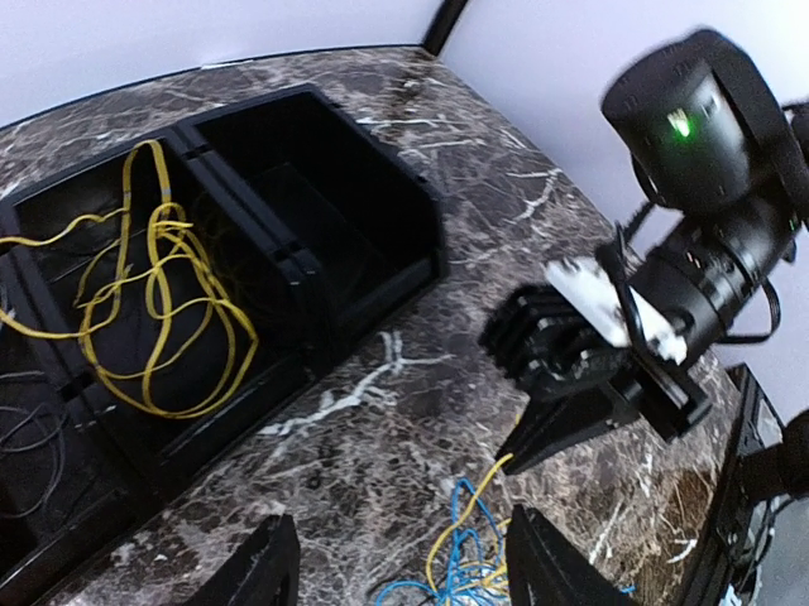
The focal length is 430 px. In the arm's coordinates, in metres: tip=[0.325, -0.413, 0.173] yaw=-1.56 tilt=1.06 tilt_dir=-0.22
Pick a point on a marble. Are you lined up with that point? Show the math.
Marble: at (363, 460)
Where the gripper would land if lowered straight down: (297, 548)
Gap right in the picture ≈ 0.038 m
Gap up in the picture ≈ 0.058 m
Picture right, in the arm's axes = (cos(yaw), sin(yaw)) = (cos(-1.56), sin(-1.56)) = (0.011, -1.000)
Picture up, in the arm's axes = (-sin(yaw), cos(yaw)) = (1.000, 0.011)
Move = gap right × picture right + gap up × picture up = 0.038 × (0.011, -1.000) + 0.058 × (1.000, 0.011) = (0.058, -0.037) m
Goal = tip + move = (0.325, -0.413) + (0.058, -0.037) = (0.383, -0.450) m
Length of the move = √(0.058² + (-0.037)²) = 0.069 m
Lined up (within 0.02 m)? 0.069 ≥ 0.02, so no
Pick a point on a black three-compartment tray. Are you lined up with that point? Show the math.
Black three-compartment tray: at (319, 227)
Where the gripper would land if lowered straight down: (297, 548)
Gap right in the picture ≈ -0.007 m (as if seen from straight overhead; perspective puts the point's pixel right of the landing spot)
Gap up in the picture ≈ 0.230 m
Picture right, in the arm's axes = (cos(yaw), sin(yaw)) = (cos(-1.56), sin(-1.56)) = (0.011, -1.000)
Picture up, in the arm's axes = (-sin(yaw), cos(yaw)) = (1.000, 0.011)
Move = gap right × picture right + gap up × picture up = -0.007 × (0.011, -1.000) + 0.230 × (1.000, 0.011) = (0.230, 0.010) m
Goal = tip + move = (0.325, -0.413) + (0.230, 0.010) = (0.555, -0.403) m
Length of the move = √(0.230² + 0.010²) = 0.230 m
Lined up (within 0.02 m)? 0.230 ≥ 0.02, so no
